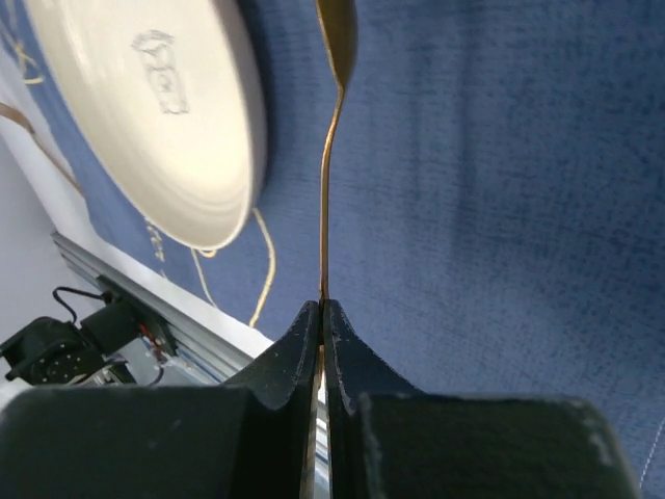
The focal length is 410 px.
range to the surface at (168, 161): 0.271m
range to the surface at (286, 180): 0.204m
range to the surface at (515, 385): 0.172m
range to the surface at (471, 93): 0.124m
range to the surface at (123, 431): 0.032m
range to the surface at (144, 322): 0.550m
